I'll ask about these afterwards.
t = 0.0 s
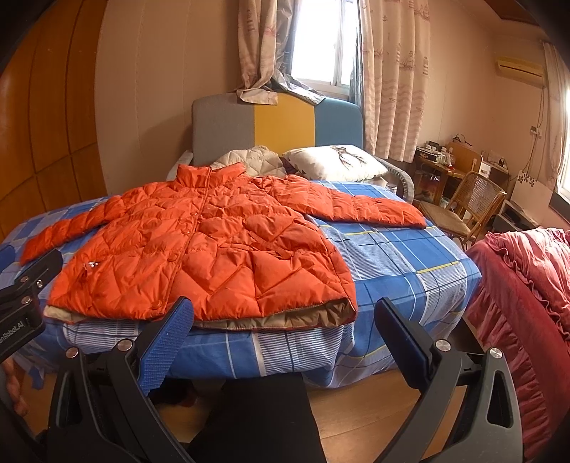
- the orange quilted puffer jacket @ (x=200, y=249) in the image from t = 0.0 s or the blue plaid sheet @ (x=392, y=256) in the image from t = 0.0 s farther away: The blue plaid sheet
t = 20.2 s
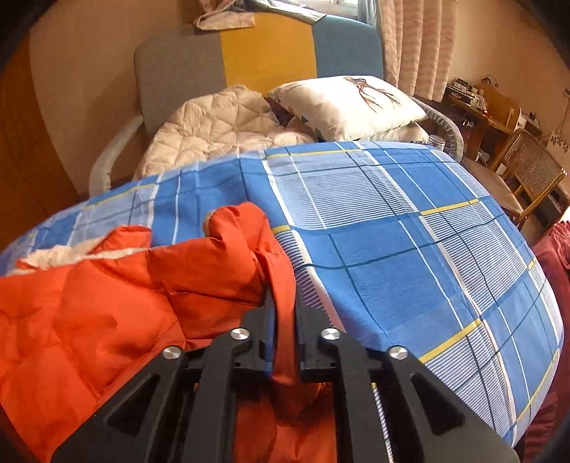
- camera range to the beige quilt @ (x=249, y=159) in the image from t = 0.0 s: 108.9 cm
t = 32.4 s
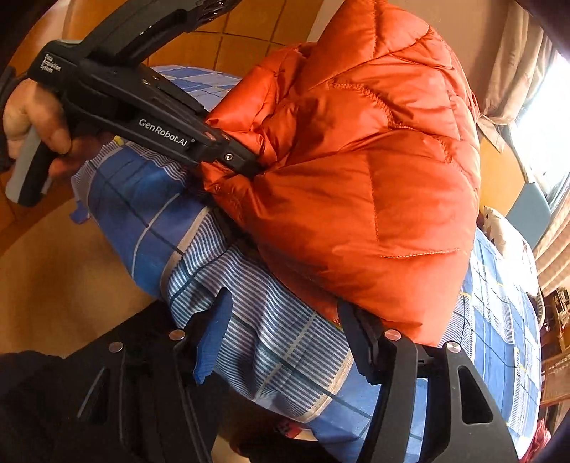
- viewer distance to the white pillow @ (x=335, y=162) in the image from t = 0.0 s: 101.6 cm
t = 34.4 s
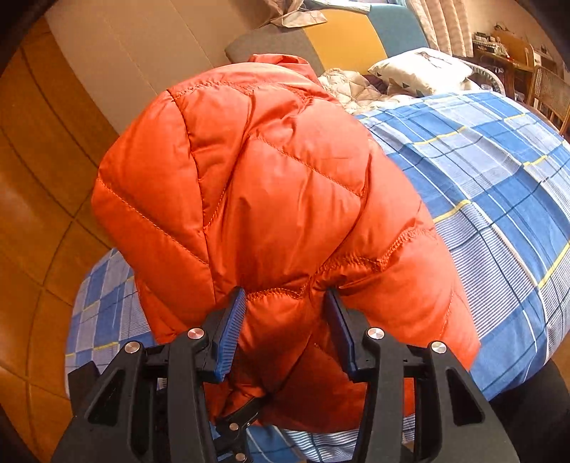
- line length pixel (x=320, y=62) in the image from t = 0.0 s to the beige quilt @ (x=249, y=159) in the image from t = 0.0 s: 106.6 cm
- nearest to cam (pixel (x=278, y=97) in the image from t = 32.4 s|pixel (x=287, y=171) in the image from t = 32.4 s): Pixel (x=287, y=171) in the image from t = 32.4 s
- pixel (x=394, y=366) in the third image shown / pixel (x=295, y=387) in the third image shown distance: 8.7 cm
